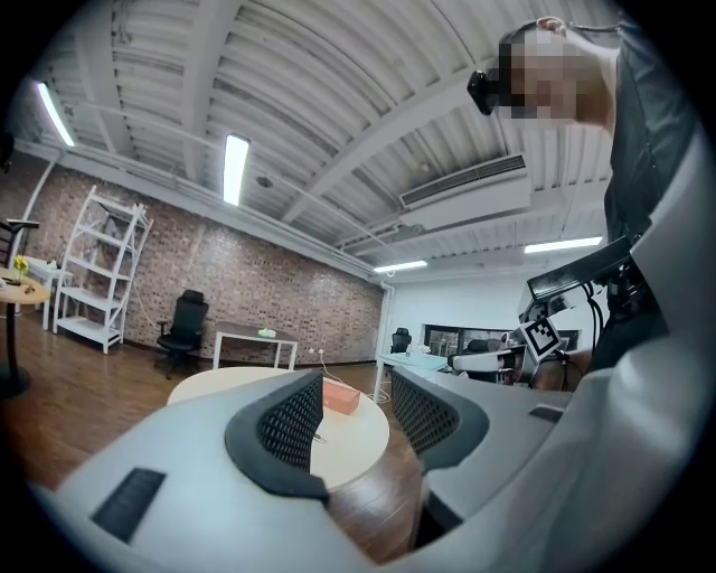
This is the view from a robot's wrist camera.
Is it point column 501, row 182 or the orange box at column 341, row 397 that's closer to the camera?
orange box at column 341, row 397
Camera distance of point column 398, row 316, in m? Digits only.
4.67
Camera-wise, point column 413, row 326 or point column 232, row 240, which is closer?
point column 232, row 240
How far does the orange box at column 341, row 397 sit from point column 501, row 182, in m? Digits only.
2.19
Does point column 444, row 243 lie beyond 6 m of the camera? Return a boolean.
False
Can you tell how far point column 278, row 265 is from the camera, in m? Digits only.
3.05
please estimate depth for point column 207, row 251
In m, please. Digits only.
2.18
